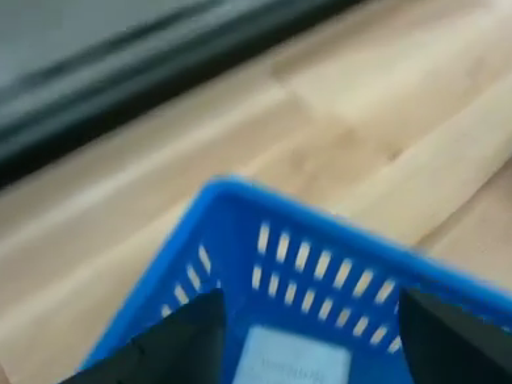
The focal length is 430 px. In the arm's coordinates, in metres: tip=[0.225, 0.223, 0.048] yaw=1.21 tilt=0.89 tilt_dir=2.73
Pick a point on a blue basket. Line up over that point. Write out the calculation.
Blue basket: at (327, 296)
Spot straight below the gripper: (295, 359)
Gap right in the image ≈ 0.008 m
Gap up in the image ≈ 0.015 m
Image right, in the arm's axes = (cos(yaw), sin(yaw)) = (cos(1.21), sin(1.21)) = (0.353, 0.936)
Image up, in the arm's axes = (-sin(yaw), cos(yaw)) = (-0.936, 0.353)
Move = gap right * image right + gap up * image up = 0.008 * (0.353, 0.936) + 0.015 * (-0.936, 0.353) = (-0.011, 0.013) m
Target = tip + move = (0.225, 0.223) + (-0.011, 0.013) = (0.214, 0.236) m
Length of the move = sqrt((-0.011)^2 + 0.013^2) = 0.017 m
Lined up to begin with (within 0.02 m)? 0.017 < 0.02, so yes
